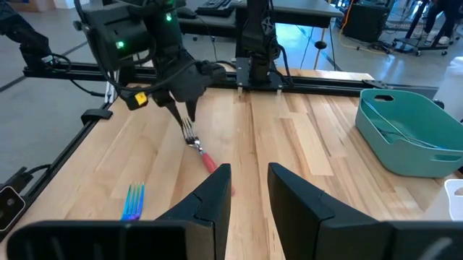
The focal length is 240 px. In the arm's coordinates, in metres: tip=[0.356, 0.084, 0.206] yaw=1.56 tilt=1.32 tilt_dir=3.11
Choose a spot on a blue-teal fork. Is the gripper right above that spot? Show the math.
Blue-teal fork: at (135, 194)
Spot straight below the gripper: below the image
Gap right in the image ~ -0.139 m
Gap up in the image ~ 0.155 m
Image right, in the arm's axes = (cos(yaw), sin(yaw)) = (cos(1.56), sin(1.56)) = (0.011, 1.000)
Image up, in the arm's axes = (-sin(yaw), cos(yaw)) = (-1.000, 0.011)
Move = gap right * image right + gap up * image up = -0.139 * (0.011, 1.000) + 0.155 * (-1.000, 0.011) = (-0.157, -0.137) m
Goal = tip + move = (0.356, 0.084) + (-0.157, -0.137) = (0.199, -0.053) m
Length of the move = sqrt((-0.157)**2 + (-0.137)**2) = 0.208 m
Lined up (within 0.02 m)? 0.208 >= 0.02, so no
